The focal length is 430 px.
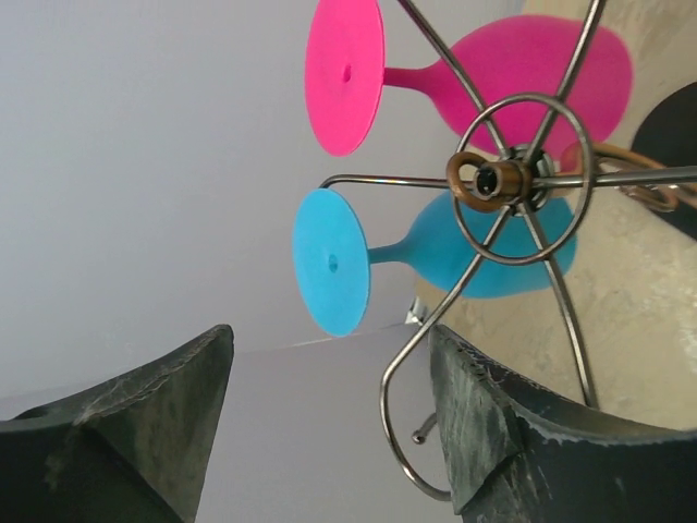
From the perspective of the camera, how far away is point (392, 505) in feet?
1.516

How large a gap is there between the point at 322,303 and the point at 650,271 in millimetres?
341

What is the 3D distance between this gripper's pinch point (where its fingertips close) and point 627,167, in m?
0.175

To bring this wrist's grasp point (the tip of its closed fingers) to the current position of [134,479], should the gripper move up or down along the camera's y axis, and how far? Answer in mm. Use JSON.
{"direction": "down", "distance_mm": 17}

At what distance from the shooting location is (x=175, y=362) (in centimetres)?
10.6

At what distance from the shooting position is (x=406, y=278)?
2.256 feet

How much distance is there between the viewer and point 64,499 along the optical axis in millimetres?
62

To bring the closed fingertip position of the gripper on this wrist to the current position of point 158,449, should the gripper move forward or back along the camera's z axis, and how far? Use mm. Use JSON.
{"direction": "back", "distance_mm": 57}

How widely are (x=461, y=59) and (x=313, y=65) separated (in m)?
0.077

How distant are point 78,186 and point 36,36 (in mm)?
125

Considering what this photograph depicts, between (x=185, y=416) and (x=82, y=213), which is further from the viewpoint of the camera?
(x=82, y=213)

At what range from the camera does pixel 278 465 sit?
0.471 meters

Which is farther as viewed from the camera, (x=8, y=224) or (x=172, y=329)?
(x=172, y=329)

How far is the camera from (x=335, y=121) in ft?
0.669

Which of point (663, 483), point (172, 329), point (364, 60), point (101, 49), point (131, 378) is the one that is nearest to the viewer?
point (663, 483)

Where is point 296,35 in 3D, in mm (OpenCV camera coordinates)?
(-56, -223, 408)

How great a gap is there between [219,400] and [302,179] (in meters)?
0.391

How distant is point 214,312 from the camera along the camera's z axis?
0.540m

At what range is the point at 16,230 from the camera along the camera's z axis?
388 mm

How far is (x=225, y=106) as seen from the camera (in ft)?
1.364

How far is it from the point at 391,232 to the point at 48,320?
0.428m

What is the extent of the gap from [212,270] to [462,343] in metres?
0.434

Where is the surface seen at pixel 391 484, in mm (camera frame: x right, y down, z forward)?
(43, 251, 482)

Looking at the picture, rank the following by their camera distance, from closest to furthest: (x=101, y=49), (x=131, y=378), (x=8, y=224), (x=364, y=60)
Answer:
(x=131, y=378)
(x=364, y=60)
(x=101, y=49)
(x=8, y=224)

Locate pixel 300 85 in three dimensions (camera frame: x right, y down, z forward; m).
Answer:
(-0.056, -0.186, 0.437)

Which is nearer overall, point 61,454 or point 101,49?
point 61,454

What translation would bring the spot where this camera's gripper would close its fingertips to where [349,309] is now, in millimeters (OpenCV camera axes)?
(6, -3, 59)
